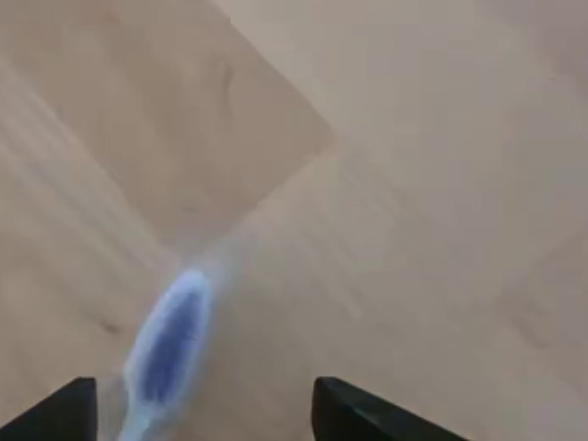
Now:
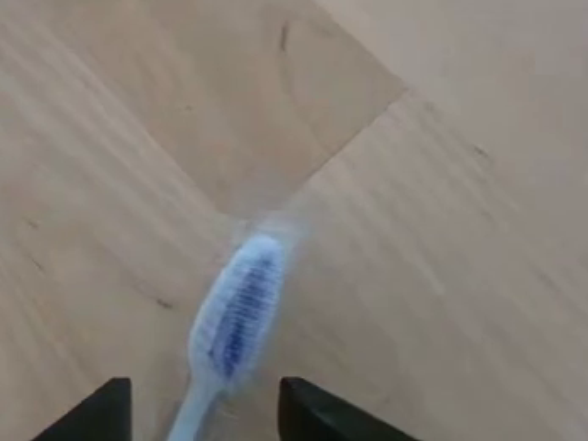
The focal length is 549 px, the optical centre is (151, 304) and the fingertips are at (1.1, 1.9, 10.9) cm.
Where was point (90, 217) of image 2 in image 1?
[41, 243]
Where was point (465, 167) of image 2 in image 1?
[387, 209]
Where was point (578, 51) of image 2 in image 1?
[487, 109]
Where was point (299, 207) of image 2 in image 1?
[236, 241]
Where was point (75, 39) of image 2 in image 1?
[32, 74]
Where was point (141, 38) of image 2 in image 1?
[94, 76]
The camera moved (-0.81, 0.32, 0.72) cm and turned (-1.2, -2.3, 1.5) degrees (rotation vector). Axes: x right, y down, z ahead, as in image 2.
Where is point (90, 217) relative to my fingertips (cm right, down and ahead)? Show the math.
In image 1: (41, 243)
Lens distortion: small
Without the rotation = (41, 243) rotated by (1.2, 2.3, -1.5) degrees = (62, 234)
Disparity in x = 62 - 90 = -28 px
Pixels from centre = 62 - 151 = -89 px
Depth = (focal length * move right - pixels from centre * move ahead) / disparity = (549 * (-0.81) - (-89) * 0.72) / (-28) = (-444.69 - (-64.08)) / (-28) = -380.61 / (-28) = 13.6 cm
Right of the camera = (x - centre x) * depth / focal length = (90 - 151) * 13.6 / 549 = -1.5 cm
Down from the camera = (y - centre y) * depth / focal length = (217 - 304) * 13.6 / 549 = -2.2 cm
From the fingertips = (right, down, depth) - fingertips = (-1.5, -2.2, 13.6) - (1.1, 1.9, 10.9) = (-2.6, -4.1, 2.7) cm
Would the fingertips close on that exact spot? no
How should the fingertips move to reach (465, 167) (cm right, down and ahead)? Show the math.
In image 1: (387, 209)
Lens distortion: small
Without the rotation = (387, 209) rotated by (1.2, 2.3, -1.5) degrees = (412, 189)
Disparity in x = 412 - 465 = -53 px
Pixels from centre = 412 - 151 = 261 px
Depth = (focal length * move right - pixels from centre * move ahead) / disparity = (549 * (-0.81) - 261 * 0.72) / (-53) = (-444.69 - 187.92) / (-53) = -632.61 / (-53) = 11.9 cm
Right of the camera = (x - centre x) * depth / focal length = (465 - 151) * 11.9 / 549 = 6.8 cm
Down from the camera = (y - centre y) * depth / focal length = (167 - 304) * 11.9 / 549 = -3.0 cm
From the fingertips = (right, down, depth) - fingertips = (6.8, -3.0, 11.9) - (1.1, 1.9, 10.9) = (5.7, -4.9, 1.0) cm
Would the fingertips close on that exact spot? no
